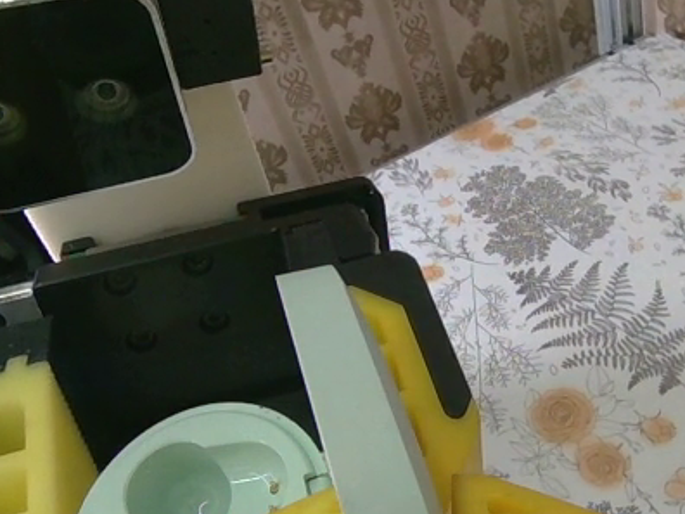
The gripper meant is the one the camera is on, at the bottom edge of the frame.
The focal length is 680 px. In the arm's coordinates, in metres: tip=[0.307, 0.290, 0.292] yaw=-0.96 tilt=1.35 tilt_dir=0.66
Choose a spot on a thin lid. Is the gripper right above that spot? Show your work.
Thin lid: pixel (362, 440)
Spot straight below the gripper: (428, 506)
Offset right in the picture: about 0.000 m
Offset up in the picture: about -0.010 m (measured in the arm's xy plane; from this camera angle, the point appears above the landing spot)
Picture right, in the arm's axes = (cos(yaw), sin(yaw)) = (cos(-0.96), sin(-0.96)) = (0.574, -0.819)
Picture up, in the arm's axes = (-sin(yaw), cos(yaw)) = (0.819, 0.574)
Move = offset right * picture right + offset up * picture up = 0.000 * (0.574, -0.819) + (-0.010) * (0.819, 0.574) = (-0.008, -0.006) m
Goal = tip + move = (0.307, 0.290) + (-0.008, -0.006) = (0.299, 0.284) m
Distance to move = sqrt((-0.008)^2 + (-0.006)^2) = 0.010 m
Lined up (within 0.02 m)? 0.010 < 0.02, so yes
